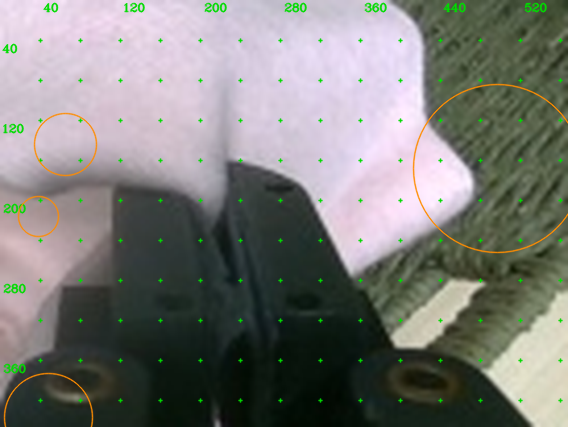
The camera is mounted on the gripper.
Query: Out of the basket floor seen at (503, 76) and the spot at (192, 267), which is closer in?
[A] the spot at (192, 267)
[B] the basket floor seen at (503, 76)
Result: A
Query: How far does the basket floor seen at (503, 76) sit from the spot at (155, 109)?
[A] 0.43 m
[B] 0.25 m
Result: B
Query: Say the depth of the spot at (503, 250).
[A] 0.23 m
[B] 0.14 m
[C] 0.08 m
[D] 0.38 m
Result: A
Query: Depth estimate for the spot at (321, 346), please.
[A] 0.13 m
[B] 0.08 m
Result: B
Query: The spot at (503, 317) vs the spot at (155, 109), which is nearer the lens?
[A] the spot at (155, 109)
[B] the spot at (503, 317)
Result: A
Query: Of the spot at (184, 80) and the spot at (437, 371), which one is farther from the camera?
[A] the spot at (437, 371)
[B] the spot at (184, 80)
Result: B
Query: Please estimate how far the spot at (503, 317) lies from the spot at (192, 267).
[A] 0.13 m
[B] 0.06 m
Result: A
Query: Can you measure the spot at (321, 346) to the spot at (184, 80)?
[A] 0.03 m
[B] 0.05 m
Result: B
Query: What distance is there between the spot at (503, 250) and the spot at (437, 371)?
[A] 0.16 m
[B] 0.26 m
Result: A
